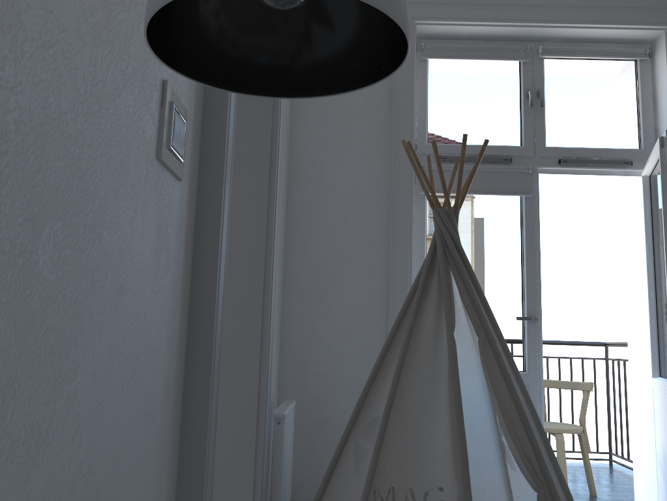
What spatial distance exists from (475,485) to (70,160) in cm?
213

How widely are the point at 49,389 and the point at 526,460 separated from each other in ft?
5.12

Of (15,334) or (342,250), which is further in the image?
(342,250)

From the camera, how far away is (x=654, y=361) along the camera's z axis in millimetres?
2773

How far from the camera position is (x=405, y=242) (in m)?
2.76

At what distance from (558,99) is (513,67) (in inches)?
11.4

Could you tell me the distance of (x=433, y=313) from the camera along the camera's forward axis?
2013 millimetres

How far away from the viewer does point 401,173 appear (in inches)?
111

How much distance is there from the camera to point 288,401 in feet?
7.96

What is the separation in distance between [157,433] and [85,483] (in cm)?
26

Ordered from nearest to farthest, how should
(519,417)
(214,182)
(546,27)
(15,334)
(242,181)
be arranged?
(15,334)
(214,182)
(519,417)
(242,181)
(546,27)

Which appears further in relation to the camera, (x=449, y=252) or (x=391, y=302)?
(x=391, y=302)

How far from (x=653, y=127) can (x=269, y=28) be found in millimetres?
3038

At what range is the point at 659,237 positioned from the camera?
8.79 feet

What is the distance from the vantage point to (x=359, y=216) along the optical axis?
9.23ft

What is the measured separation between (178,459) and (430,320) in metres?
1.15

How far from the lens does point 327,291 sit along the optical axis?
2.76 meters

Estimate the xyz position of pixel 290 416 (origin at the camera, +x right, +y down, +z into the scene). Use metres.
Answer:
(-0.17, 0.64, 2.30)

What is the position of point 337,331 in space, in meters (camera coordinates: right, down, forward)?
(0.02, 0.36, 2.73)

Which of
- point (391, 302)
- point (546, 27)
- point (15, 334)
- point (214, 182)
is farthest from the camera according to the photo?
point (546, 27)

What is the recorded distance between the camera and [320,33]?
529mm

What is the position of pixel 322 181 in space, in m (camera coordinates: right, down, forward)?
(-0.06, -0.36, 2.84)

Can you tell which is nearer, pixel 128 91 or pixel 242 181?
pixel 128 91
